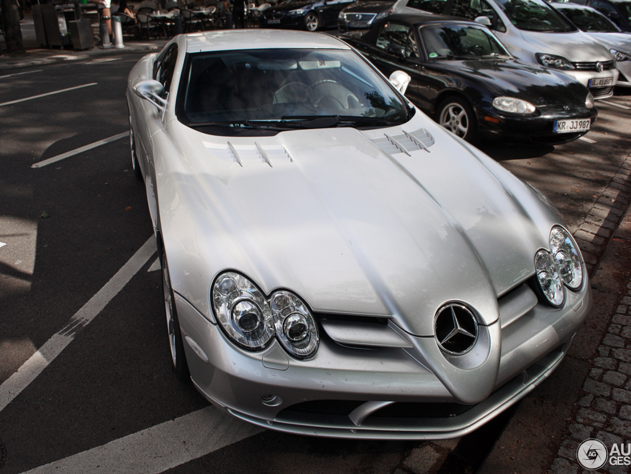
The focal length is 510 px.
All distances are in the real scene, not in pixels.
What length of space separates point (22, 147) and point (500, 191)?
18.4 ft

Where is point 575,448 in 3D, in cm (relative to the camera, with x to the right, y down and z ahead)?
(113, 92, 224)

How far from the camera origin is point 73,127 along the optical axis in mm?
6869

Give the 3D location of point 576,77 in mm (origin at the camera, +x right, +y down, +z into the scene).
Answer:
(3942, -2416, 7775)

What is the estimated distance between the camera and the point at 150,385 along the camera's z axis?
8.45 feet

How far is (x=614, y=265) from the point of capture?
3.71 m

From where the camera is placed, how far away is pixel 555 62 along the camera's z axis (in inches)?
303

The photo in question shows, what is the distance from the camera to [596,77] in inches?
310

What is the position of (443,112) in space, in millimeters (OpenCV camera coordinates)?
(1547, -1502, 6206)

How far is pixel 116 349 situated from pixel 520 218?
7.39 ft

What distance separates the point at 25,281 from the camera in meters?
3.46

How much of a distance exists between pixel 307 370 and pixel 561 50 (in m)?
7.88

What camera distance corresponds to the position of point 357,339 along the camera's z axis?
6.32ft

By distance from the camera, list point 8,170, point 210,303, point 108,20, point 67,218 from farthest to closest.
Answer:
point 108,20 → point 8,170 → point 67,218 → point 210,303

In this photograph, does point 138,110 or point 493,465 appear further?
point 138,110

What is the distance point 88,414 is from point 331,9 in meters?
18.7

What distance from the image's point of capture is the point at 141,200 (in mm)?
4693

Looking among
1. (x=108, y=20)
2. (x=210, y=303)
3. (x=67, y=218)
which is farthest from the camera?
(x=108, y=20)

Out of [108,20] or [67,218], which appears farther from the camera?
[108,20]

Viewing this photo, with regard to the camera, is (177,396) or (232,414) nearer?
(232,414)

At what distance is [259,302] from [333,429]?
0.56 meters

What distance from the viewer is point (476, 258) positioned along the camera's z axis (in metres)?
2.21

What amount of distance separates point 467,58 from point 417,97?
0.80 meters
